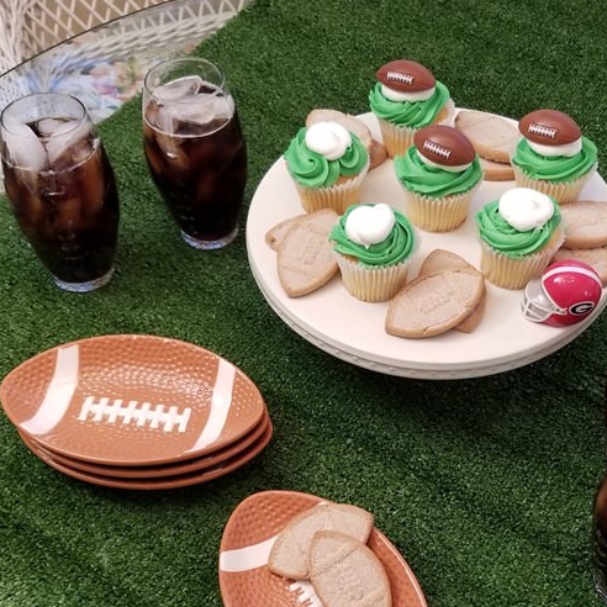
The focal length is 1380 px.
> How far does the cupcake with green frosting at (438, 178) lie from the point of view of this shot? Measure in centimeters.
109.5 cm
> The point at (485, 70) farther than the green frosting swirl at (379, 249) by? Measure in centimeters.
38.7 cm
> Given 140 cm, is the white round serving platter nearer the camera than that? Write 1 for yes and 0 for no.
1
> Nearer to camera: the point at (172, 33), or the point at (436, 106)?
The point at (436, 106)
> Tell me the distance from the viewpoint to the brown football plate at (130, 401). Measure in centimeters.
107.6 cm
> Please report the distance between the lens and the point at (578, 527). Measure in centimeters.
104.0 cm
